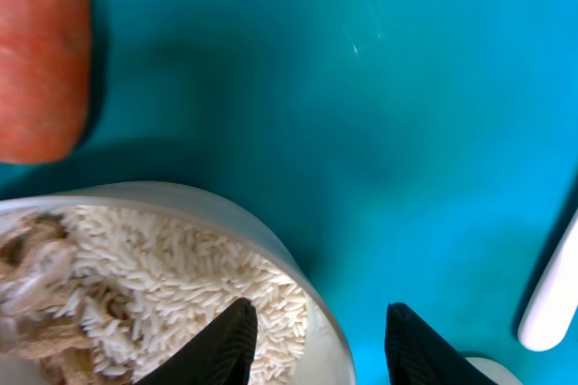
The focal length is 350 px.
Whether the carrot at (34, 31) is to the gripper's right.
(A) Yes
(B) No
B
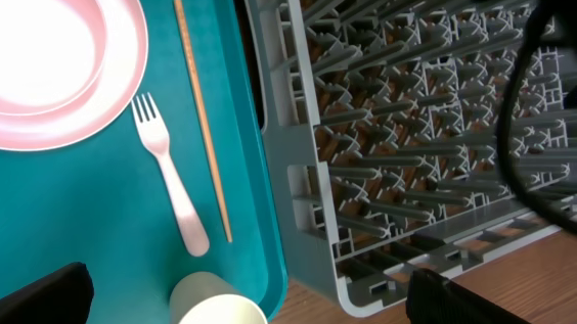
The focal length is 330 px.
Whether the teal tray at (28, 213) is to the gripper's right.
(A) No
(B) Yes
A
